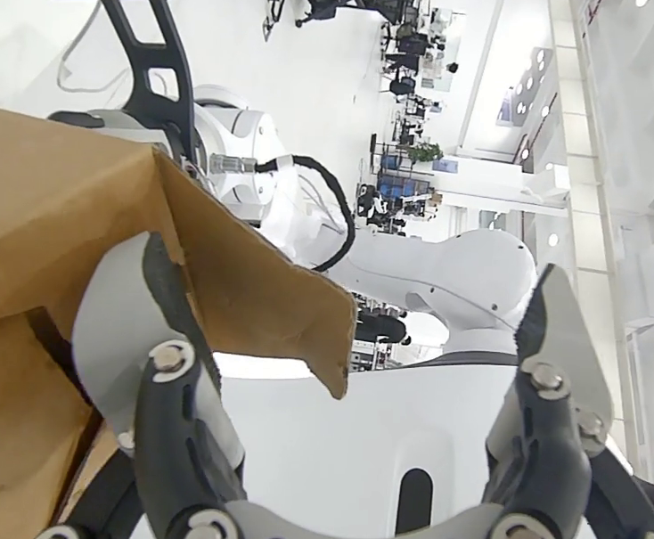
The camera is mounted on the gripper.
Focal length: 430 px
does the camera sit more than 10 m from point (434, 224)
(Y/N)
N.

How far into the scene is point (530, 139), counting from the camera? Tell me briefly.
The picture puts point (530, 139) at a depth of 7.20 m.

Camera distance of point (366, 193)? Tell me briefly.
Looking through the camera, point (366, 193) is about 6.97 m away.

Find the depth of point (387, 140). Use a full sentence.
From where the picture was taken, point (387, 140) is about 7.35 m away.

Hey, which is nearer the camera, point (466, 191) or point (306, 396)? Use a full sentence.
Between point (466, 191) and point (306, 396), the one that comes first in depth is point (306, 396).

